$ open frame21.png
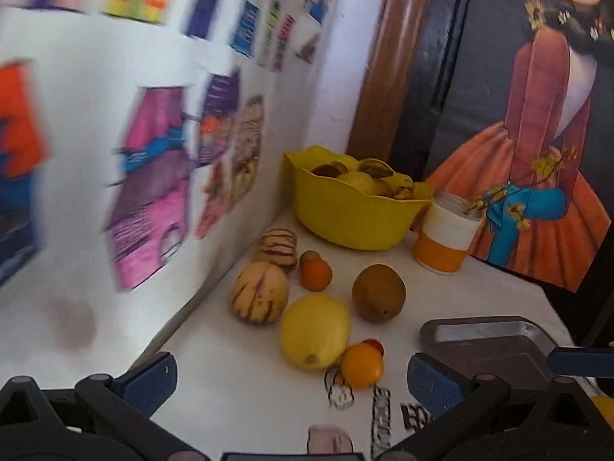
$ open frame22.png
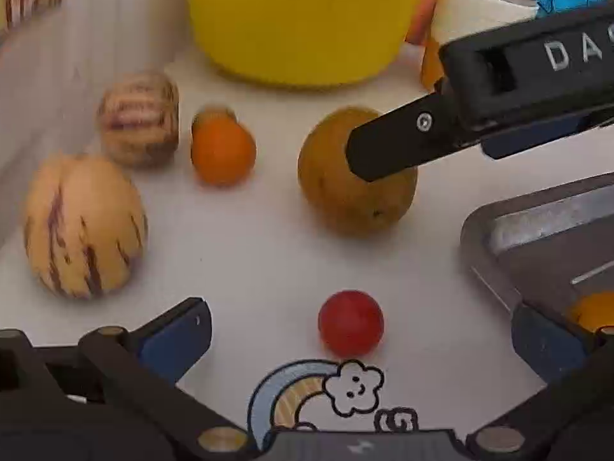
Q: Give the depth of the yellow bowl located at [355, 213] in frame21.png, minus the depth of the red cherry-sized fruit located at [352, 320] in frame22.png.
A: 10.9 inches
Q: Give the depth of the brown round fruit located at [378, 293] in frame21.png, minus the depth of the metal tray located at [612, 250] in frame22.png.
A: 3.9 inches
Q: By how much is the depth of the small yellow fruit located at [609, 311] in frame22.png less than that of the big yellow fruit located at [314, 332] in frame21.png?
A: 3.9 inches
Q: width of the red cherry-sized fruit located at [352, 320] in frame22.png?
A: approx. 0.9 inches
